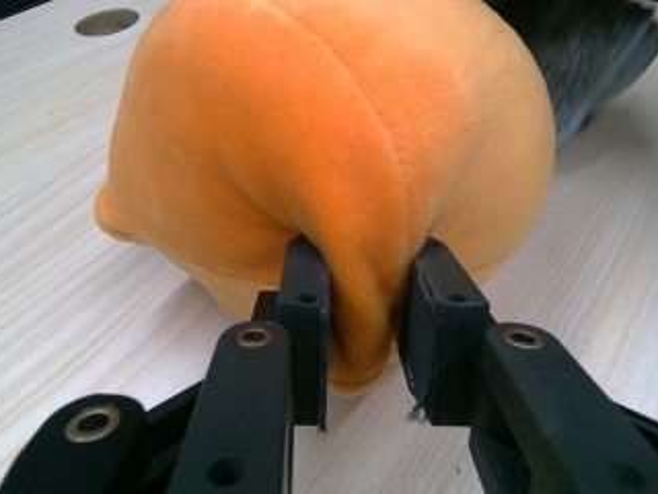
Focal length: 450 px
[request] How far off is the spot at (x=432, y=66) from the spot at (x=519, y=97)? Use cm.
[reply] 2.3 cm
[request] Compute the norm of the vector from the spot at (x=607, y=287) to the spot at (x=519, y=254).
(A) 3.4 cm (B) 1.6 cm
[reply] (A) 3.4 cm
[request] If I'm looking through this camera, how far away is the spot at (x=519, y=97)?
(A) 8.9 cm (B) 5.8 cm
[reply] (A) 8.9 cm
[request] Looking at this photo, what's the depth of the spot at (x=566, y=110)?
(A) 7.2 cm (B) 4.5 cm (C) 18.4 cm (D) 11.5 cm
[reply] (C) 18.4 cm
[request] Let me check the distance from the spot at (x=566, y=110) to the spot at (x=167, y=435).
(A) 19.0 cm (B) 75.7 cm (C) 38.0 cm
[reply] (A) 19.0 cm
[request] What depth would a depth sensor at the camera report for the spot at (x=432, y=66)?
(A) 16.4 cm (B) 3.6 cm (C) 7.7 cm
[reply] (C) 7.7 cm
